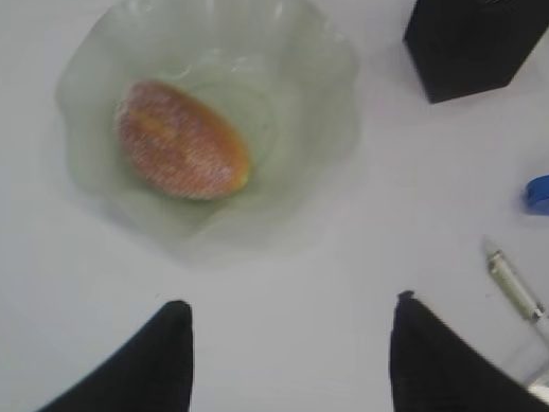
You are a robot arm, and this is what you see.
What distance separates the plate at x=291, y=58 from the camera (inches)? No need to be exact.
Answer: Roughly 16 inches
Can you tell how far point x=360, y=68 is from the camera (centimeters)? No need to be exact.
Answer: Roughly 44 centimeters
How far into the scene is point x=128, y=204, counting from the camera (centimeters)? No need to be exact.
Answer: Roughly 38 centimeters
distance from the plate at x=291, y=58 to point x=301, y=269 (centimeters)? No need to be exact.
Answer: Roughly 17 centimeters
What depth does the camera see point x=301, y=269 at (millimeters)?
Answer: Roughly 374 millimeters
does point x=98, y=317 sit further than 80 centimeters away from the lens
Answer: No
